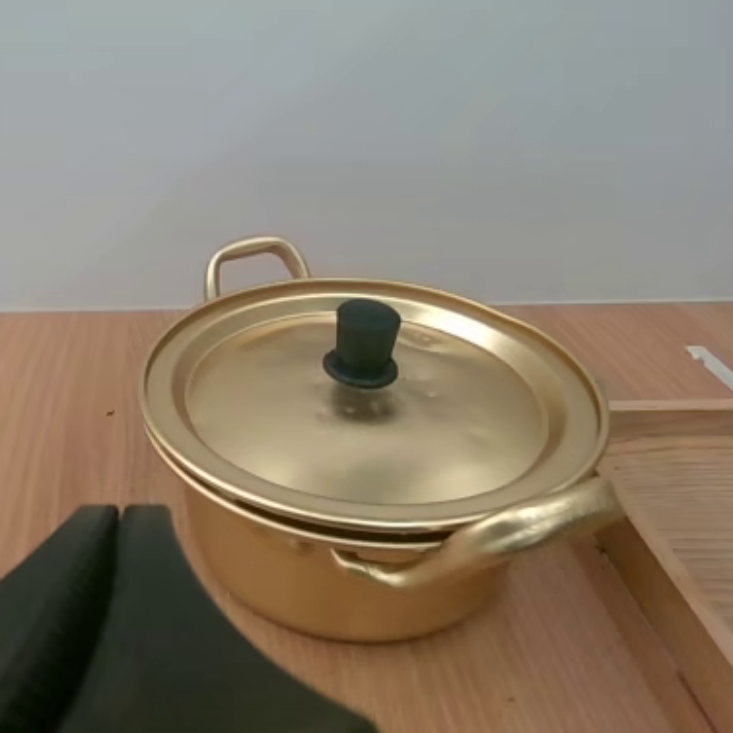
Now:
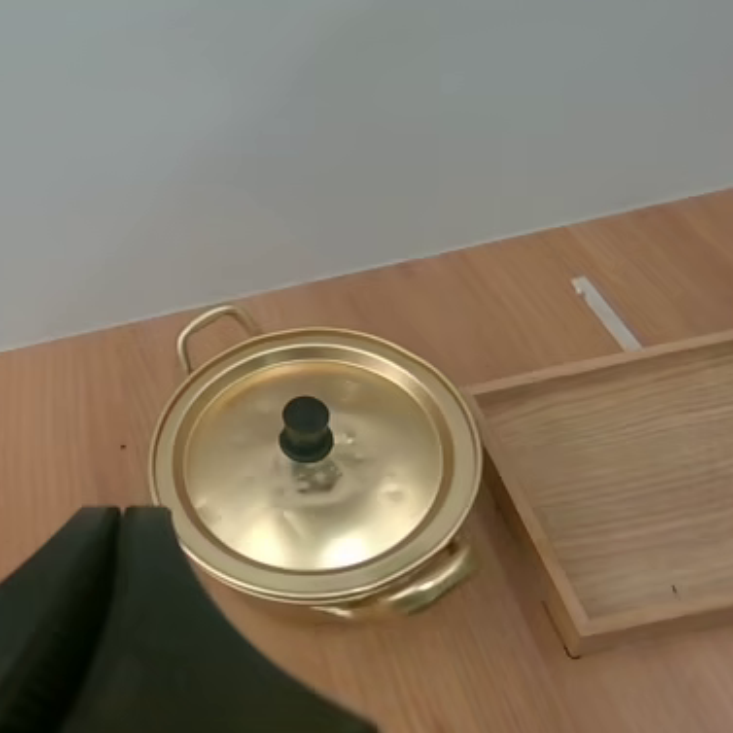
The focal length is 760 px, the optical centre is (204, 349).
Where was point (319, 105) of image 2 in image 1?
[418, 72]
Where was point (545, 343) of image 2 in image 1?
[656, 395]
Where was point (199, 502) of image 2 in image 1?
[202, 416]
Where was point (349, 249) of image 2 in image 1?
[419, 272]
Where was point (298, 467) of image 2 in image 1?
[346, 390]
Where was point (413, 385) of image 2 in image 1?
[506, 346]
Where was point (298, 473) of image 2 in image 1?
[345, 396]
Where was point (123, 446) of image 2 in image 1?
[111, 412]
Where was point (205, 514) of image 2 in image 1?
[208, 429]
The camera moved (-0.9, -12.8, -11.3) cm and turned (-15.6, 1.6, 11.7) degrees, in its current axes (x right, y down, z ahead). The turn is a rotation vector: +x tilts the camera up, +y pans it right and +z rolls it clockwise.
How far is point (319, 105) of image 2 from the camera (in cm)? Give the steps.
Match in image 1: (418, 72)
Lens distortion: small
Without the rotation = (418, 72) rotated by (15.6, -1.6, -11.7) degrees = (335, -236)
Parallax in y = -236 − 105 = -341 px
Pixels from centre = -236 − 349 = -585 px
Depth = (focal length × move down − pixels from centre × move ahead) ÷ parallax = (760 × (-12.8) − (-585) × (-11.3)) ÷ (-341) = (-9728 − 6610.5) ÷ (-341) = -16338.5 ÷ (-341) = 47.9 cm
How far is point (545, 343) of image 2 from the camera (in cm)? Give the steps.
Match in image 1: (656, 395)
Lens distortion: small
Without the rotation = (656, 395) rotated by (15.6, -1.6, -11.7) degrees = (623, 94)
Parallax in y = 94 − 343 = -249 px
Pixels from centre = 94 − 349 = -255 px
Depth = (focal length × move down − pixels from centre × move ahead) ÷ parallax = (760 × (-12.8) − (-255) × (-11.3)) ÷ (-249) = (-9728 − 2881.5) ÷ (-249) = -12609.5 ÷ (-249) = 50.6 cm
